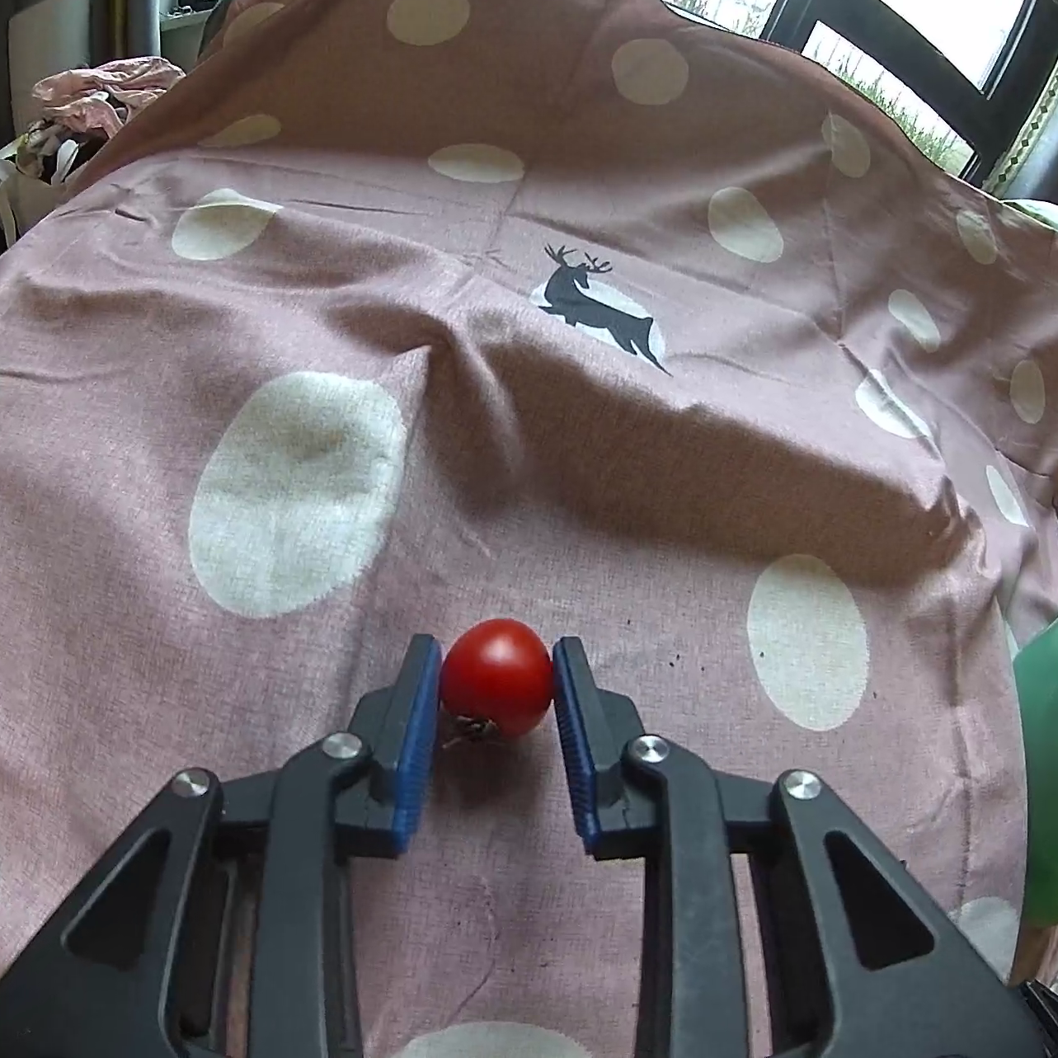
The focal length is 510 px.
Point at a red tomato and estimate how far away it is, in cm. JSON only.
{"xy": [496, 674], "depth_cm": 10.9}
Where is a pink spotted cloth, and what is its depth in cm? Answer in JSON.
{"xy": [170, 646], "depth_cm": 10.3}
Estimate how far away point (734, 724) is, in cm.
13.9
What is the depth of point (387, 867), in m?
0.098
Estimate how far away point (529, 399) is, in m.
0.152
